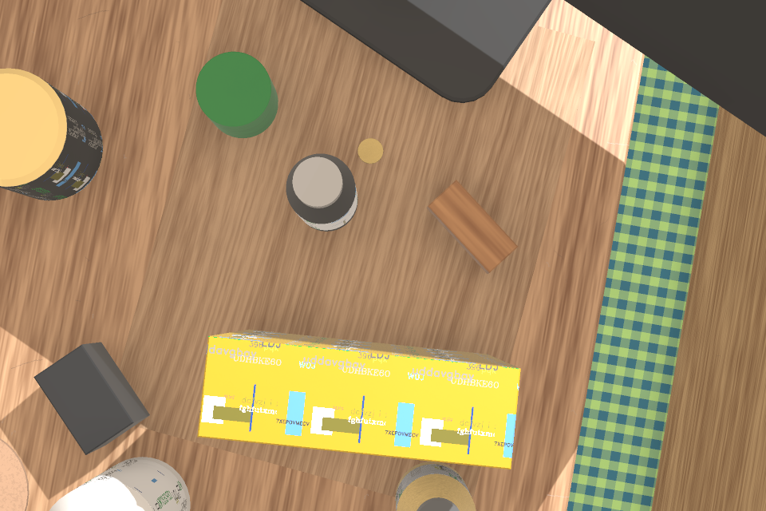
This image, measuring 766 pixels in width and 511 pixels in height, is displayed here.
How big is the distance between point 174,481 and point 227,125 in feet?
0.796

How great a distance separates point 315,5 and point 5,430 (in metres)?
0.369

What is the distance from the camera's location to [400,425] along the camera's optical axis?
0.667m

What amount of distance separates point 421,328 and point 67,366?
9.54 inches

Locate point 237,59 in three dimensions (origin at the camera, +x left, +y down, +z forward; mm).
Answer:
(96, -130, 828)

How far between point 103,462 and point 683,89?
3.795 feet

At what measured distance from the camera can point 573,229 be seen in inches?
34.73

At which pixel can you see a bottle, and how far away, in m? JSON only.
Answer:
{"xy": [322, 192], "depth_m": 0.751}

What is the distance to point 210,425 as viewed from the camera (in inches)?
26.27

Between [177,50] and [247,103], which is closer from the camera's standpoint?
[247,103]

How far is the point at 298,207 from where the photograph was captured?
782 mm

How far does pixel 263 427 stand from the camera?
667mm

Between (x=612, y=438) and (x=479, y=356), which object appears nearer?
(x=479, y=356)

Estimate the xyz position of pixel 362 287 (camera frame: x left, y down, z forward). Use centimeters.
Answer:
(1.4, 2.3, 88.0)

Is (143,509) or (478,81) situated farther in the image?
(478,81)

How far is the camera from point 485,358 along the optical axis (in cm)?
77.1

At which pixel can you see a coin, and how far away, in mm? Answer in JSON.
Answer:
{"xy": [370, 151], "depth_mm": 882}

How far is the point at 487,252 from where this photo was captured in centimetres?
85.9

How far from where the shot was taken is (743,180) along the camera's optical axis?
1577 millimetres
